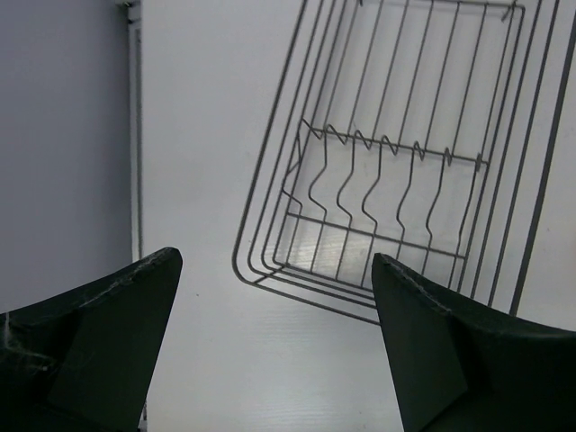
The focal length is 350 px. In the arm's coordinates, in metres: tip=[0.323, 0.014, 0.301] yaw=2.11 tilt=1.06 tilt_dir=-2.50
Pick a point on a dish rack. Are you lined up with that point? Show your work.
Dish rack: at (387, 144)
Where the gripper would land, going straight down: (326, 273)
Offset right in the picture ~ 0.075 m
Offset up in the picture ~ 0.151 m
Picture right, in the arm's axes = (cos(yaw), sin(yaw)) = (cos(2.11), sin(2.11)) = (-0.513, 0.858)
Picture up, in the arm's axes = (-sin(yaw), cos(yaw)) = (-0.858, -0.513)
Move = offset right * picture right + offset up * picture up = 0.075 * (-0.513, 0.858) + 0.151 * (-0.858, -0.513) = (-0.168, -0.013) m
New position = tip + move = (0.323, 0.014) + (-0.168, -0.013) = (0.155, 0.001) m
Distance to move = sqrt((-0.168)**2 + (-0.013)**2) = 0.169 m
Lined up (within 0.02 m)? 0.169 >= 0.02, so no
